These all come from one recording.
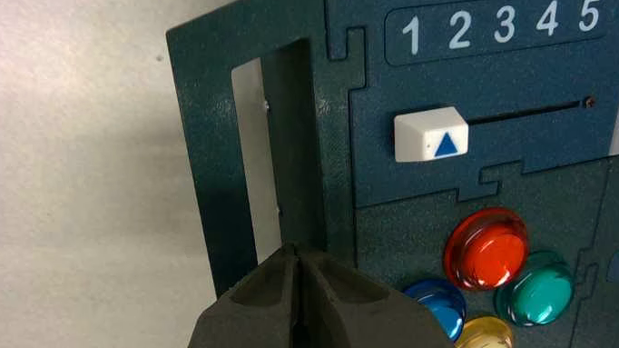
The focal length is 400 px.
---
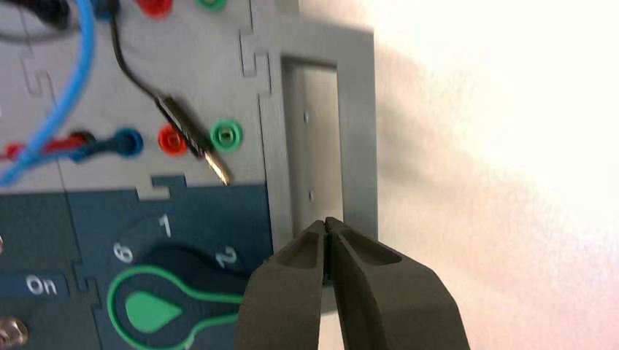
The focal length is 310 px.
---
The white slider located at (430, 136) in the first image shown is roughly two centimetres across.
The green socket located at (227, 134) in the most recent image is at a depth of fourteen centimetres.
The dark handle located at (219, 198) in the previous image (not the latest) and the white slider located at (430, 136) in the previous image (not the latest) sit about six centimetres from each other.
